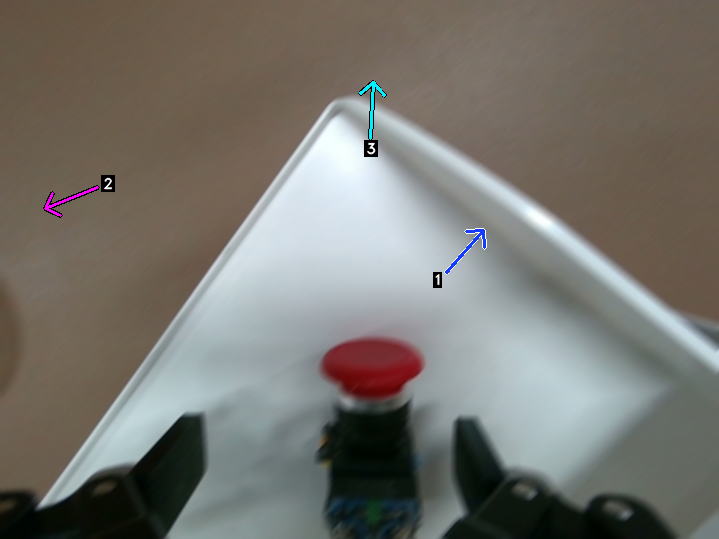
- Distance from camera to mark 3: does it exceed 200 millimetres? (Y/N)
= Y
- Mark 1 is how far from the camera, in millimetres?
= 180
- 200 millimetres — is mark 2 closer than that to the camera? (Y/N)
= N
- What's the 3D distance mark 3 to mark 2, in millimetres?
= 267
